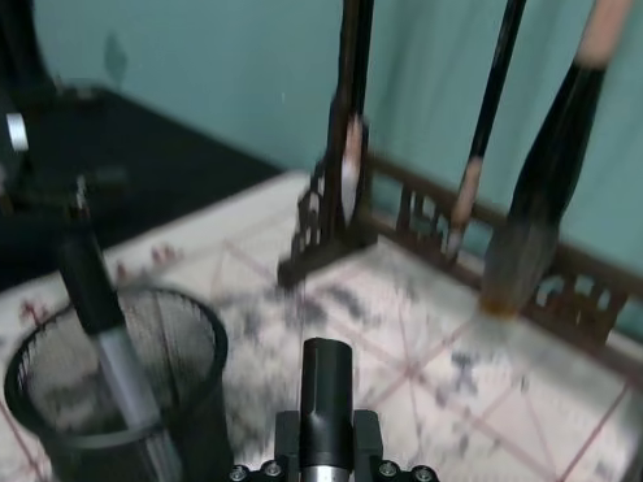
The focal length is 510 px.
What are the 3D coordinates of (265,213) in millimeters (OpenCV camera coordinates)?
(-52, -25, 478)

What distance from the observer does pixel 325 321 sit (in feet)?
1.193

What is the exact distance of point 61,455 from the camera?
0.609ft

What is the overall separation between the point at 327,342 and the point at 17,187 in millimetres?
211

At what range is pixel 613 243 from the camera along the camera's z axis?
36.6 centimetres

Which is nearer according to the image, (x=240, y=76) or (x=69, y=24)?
(x=240, y=76)

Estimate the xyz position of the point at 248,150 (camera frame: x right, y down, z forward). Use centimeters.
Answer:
(-8.4, -10.4, 59.1)

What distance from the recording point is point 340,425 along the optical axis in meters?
0.157

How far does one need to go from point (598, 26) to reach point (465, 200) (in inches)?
4.21

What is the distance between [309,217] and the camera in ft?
1.230

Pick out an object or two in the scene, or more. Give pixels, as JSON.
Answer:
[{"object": "water-based marker", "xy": [327, 389]}]

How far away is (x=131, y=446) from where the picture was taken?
17.9 centimetres

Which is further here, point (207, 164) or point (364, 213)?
point (207, 164)

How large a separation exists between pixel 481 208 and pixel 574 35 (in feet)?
0.454

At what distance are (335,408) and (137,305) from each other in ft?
0.431

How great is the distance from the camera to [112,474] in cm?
19.0

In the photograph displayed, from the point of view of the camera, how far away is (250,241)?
17.40 inches

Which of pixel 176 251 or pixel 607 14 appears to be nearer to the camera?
pixel 607 14
